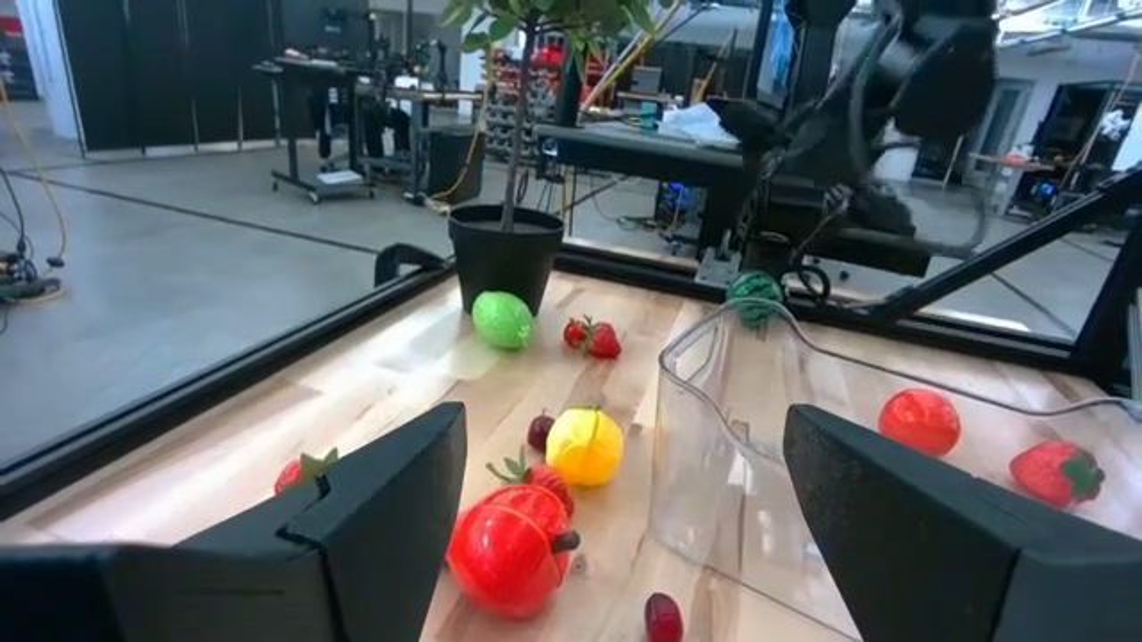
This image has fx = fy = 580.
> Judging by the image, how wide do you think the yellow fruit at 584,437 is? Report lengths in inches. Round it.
2 inches
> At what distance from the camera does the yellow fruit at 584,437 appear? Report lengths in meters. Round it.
0.36 meters
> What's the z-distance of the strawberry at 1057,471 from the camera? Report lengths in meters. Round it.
0.40 meters
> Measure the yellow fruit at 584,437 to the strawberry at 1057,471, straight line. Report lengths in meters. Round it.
0.34 meters
